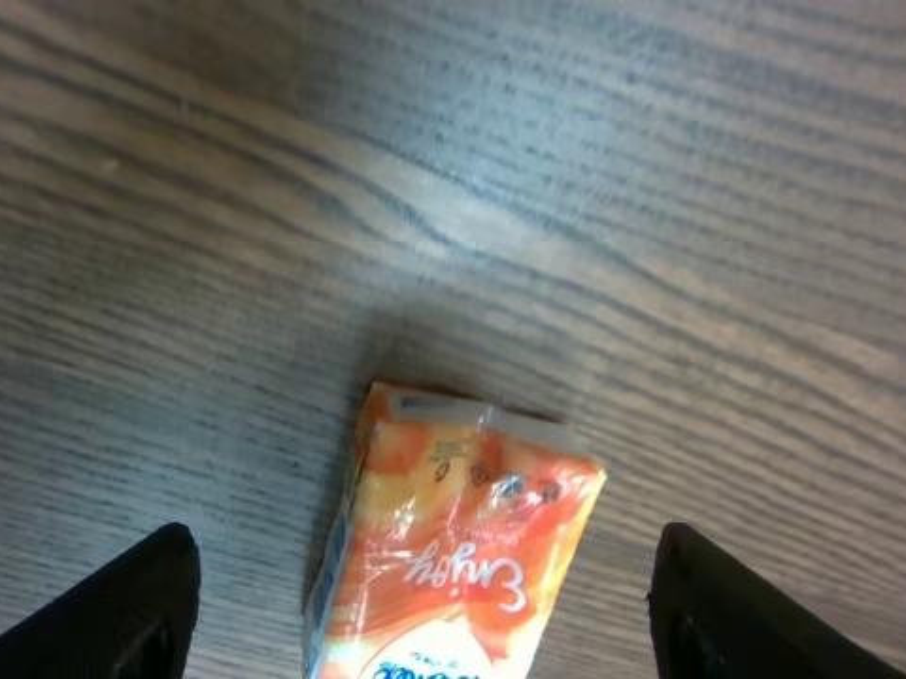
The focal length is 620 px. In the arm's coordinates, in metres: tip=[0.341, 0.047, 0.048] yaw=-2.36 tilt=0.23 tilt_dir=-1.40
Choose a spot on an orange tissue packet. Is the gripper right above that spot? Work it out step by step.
Orange tissue packet: at (472, 489)
Spot straight below the gripper: (391, 462)
Error right in the image ≈ 0.017 m
Error up in the image ≈ -0.007 m
Image right, in the arm's axes = (cos(yaw), sin(yaw)) = (cos(-2.36), sin(-2.36)) = (-0.710, -0.704)
Image up, in the arm's axes = (-sin(yaw), cos(yaw)) = (0.704, -0.710)
Move = error right × image right + error up × image up = 0.017 × (-0.710, -0.704) + (-0.007) × (0.704, -0.710) = (-0.017, -0.007) m
New position = tip + move = (0.341, 0.047) + (-0.017, -0.007) = (0.324, 0.040) m
Length of the move = √((-0.017)² + (-0.007)²) = 0.018 m
Lined up (within 0.02 m)? 0.018 < 0.02, so yes
